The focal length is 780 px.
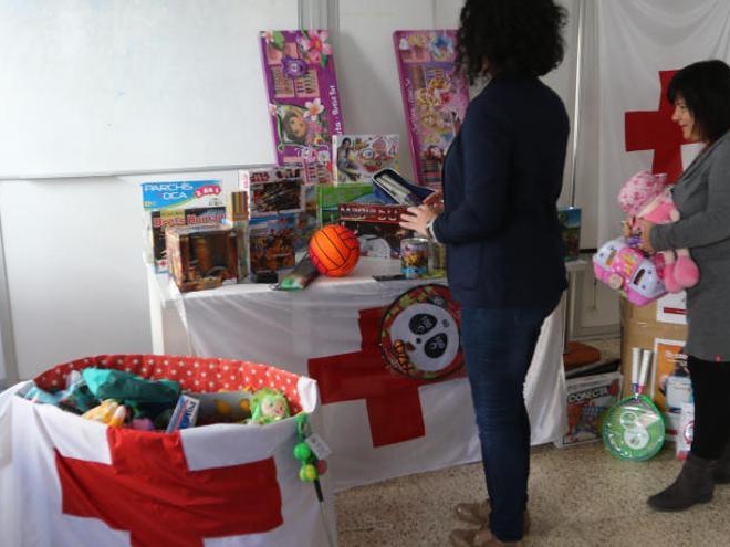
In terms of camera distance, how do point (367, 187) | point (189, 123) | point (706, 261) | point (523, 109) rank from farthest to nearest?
1. point (189, 123)
2. point (367, 187)
3. point (706, 261)
4. point (523, 109)

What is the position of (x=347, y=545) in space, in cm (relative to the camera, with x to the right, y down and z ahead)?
(-4, 72, 206)

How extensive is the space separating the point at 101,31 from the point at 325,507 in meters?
1.95

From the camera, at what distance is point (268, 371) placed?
1.79 meters

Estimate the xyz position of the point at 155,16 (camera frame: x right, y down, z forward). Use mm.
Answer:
(-746, -919, 2805)

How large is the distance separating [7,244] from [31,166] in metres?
0.31

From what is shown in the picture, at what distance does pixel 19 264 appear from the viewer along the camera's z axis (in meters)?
2.92

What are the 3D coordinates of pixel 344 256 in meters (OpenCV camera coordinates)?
(-0.06, -0.05, 2.21)

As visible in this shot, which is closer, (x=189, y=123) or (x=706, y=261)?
(x=706, y=261)

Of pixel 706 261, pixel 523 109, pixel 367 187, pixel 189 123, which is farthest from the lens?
pixel 189 123

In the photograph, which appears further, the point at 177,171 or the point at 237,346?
the point at 177,171

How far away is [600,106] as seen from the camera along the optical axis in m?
3.21

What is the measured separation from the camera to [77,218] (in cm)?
293

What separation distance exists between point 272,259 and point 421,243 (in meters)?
0.43

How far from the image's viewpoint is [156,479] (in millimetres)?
1517

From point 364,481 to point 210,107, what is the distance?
4.86ft

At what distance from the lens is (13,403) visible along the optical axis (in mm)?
1683

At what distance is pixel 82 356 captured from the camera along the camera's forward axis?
3035mm

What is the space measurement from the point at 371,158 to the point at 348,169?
9 cm

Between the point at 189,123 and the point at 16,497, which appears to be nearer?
the point at 16,497

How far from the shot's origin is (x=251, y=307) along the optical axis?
7.03ft

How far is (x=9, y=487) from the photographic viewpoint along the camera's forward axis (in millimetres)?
1693

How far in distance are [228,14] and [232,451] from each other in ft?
6.19
